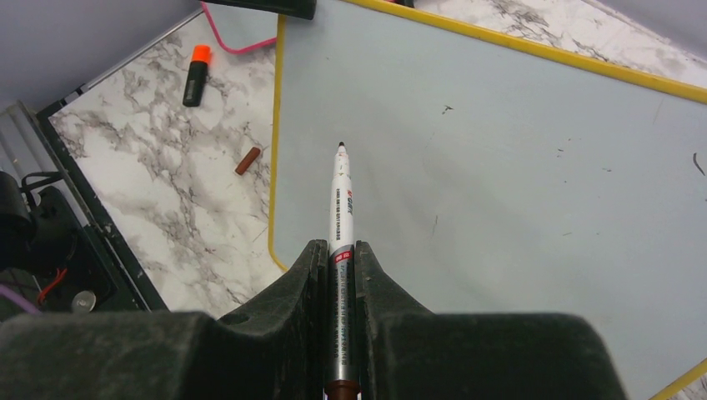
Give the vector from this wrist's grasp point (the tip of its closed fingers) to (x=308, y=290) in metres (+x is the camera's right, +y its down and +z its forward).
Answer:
(-0.007, 0.005, -0.052)

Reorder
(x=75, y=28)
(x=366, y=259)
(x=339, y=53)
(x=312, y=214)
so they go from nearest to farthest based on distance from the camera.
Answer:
1. (x=366, y=259)
2. (x=339, y=53)
3. (x=312, y=214)
4. (x=75, y=28)

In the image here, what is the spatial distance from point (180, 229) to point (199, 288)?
83 mm

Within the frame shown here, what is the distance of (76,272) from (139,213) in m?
0.099

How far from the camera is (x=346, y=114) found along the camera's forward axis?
0.267m

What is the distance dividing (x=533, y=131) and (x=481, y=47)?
0.196 ft

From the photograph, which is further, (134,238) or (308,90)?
(134,238)

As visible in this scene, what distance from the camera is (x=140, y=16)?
59.5cm

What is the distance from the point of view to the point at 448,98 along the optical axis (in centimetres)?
23.1

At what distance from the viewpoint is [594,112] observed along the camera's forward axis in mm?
203

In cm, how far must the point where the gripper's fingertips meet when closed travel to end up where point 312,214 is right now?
18.0

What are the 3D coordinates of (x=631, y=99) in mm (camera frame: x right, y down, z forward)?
(149, -56, 193)

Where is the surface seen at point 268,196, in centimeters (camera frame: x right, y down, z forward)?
(-11.1, -0.8, 45.7)

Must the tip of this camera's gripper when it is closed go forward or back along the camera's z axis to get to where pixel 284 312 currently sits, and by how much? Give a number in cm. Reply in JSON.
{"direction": "back", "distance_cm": 7.0}

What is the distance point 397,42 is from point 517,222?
14.7 cm

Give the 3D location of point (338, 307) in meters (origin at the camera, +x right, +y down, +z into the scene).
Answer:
(-0.006, 0.034, 0.116)

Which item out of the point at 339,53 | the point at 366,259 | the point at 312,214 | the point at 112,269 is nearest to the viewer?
the point at 366,259

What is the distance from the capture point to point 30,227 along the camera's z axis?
0.383m

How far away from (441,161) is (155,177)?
40.6cm

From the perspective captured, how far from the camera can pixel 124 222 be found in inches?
18.34

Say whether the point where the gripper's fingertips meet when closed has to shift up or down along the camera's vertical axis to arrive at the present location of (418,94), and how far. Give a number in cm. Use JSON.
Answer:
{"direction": "up", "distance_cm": 9.0}

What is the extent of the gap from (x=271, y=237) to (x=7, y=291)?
34.5cm

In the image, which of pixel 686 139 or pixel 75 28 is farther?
pixel 75 28

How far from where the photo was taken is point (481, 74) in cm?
21.7

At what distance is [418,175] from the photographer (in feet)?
0.872

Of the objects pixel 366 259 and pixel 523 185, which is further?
pixel 523 185

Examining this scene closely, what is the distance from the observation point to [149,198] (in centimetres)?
47.5
